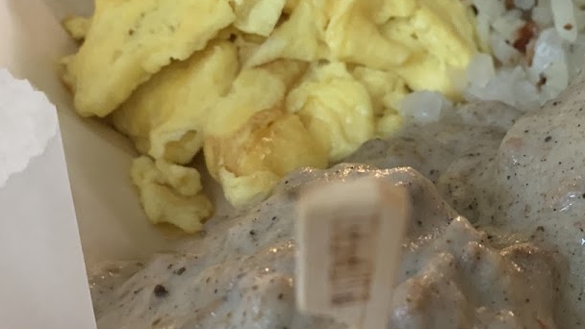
**Depth estimate for the scrambled egg, please.
Options: 0.32 metres | 0.81 metres | 0.20 metres | 0.51 metres**
0.32 metres

**hey which is further back, the wooden toothpick or the spot at pixel (567,301)
Options: the wooden toothpick | the spot at pixel (567,301)**
the spot at pixel (567,301)

**What's the camera's distance to the spot at pixel (246,175)?
Options: 0.44 metres | 0.64 metres | 0.94 metres | 0.30 metres**
0.30 metres

**How far off is the spot at pixel (20,316) from whoever took this picture?
Options: 0.32 metres | 0.15 metres | 0.22 metres | 0.11 metres**
0.22 metres

**The spot at pixel (346,3) — depth?
Options: 0.32 metres | 0.61 metres**
0.32 metres

